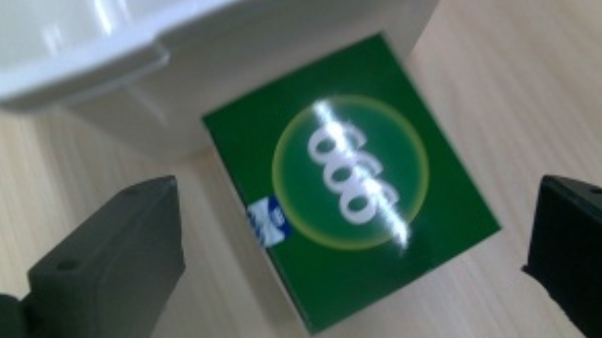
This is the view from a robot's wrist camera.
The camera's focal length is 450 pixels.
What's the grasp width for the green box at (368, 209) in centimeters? roughly 7.0 cm
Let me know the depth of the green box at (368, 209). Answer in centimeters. roughly 14.8 cm
